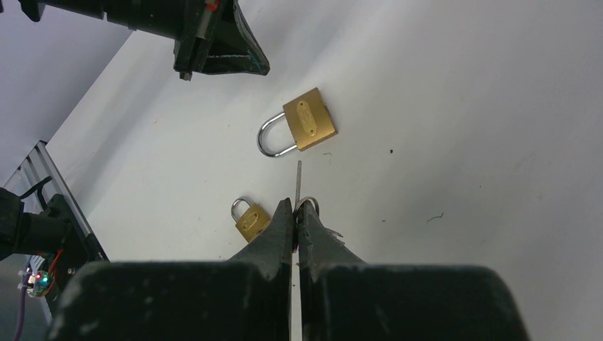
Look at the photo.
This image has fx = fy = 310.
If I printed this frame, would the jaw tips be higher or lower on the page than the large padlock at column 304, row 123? Lower
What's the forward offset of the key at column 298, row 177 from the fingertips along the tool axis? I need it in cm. About 14.5 centimeters
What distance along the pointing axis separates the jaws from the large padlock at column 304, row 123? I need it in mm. About 198 millimeters
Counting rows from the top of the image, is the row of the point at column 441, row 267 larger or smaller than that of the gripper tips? Larger
